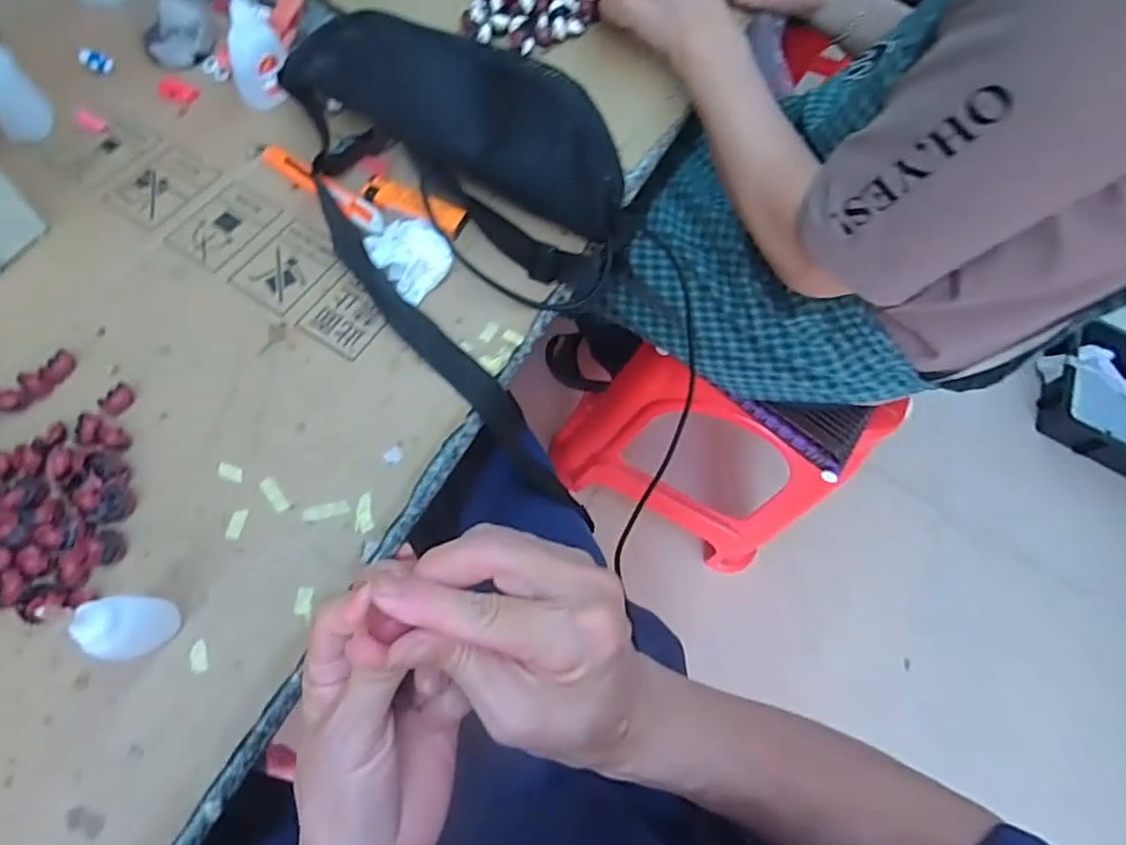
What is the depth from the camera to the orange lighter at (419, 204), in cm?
46.5
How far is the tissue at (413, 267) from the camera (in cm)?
44.2
